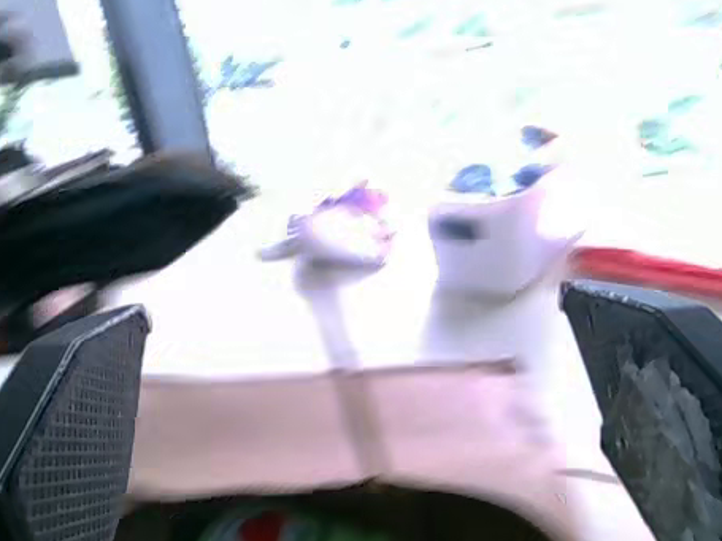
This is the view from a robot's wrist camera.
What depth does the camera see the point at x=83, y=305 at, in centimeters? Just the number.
19.2
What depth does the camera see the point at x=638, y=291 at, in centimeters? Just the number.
8.8
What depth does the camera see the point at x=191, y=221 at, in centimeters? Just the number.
16.0
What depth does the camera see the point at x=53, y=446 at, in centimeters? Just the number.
6.6
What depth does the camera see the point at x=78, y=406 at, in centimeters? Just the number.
7.3
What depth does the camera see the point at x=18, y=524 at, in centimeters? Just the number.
5.9
